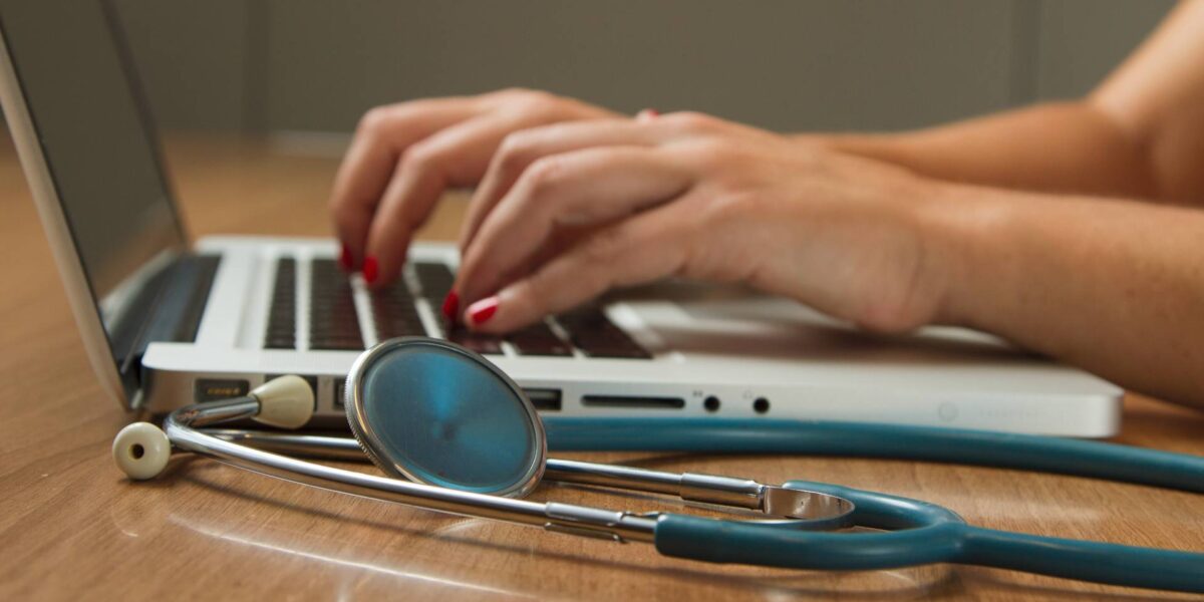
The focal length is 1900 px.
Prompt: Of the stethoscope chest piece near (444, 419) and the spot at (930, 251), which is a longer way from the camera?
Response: spot at (930, 251)

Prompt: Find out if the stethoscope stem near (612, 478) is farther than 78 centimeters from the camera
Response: no

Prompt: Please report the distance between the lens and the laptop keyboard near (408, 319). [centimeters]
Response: 54.8

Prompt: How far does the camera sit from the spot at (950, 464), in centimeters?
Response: 44.5

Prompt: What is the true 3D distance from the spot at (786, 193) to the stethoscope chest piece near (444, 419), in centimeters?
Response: 17.3

